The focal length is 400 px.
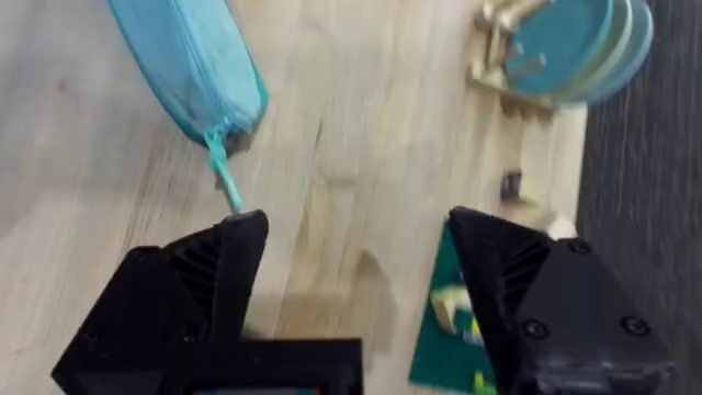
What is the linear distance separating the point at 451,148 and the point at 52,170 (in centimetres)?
35.8

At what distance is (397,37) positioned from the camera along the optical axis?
0.42 m

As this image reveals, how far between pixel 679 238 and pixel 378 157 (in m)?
1.95

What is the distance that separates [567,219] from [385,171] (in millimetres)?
205

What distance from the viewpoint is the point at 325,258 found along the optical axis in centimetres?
37.2

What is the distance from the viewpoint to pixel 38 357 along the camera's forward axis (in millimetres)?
298

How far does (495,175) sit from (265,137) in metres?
0.25

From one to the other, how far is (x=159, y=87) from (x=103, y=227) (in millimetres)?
121

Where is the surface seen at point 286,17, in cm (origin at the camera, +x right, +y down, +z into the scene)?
(-6.6, -16.7, 38.4)

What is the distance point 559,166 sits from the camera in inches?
18.48

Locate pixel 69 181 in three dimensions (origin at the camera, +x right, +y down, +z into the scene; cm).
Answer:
(-22.6, -0.8, 31.6)

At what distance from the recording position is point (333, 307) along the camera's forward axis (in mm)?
370

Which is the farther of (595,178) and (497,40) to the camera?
(595,178)

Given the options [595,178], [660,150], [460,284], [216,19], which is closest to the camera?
[216,19]

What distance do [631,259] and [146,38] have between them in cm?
191.9

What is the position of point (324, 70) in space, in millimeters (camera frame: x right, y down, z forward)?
(-31, -118, 391)

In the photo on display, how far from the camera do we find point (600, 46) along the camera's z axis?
352 millimetres

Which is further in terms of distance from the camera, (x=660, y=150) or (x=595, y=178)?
(x=660, y=150)

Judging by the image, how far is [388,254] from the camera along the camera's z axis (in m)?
0.39

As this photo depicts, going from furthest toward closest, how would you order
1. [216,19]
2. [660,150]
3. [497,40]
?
[660,150] > [497,40] > [216,19]

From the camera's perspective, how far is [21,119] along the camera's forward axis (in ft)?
1.02

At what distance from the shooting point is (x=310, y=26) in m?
0.39

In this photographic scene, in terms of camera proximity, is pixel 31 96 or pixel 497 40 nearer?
pixel 31 96
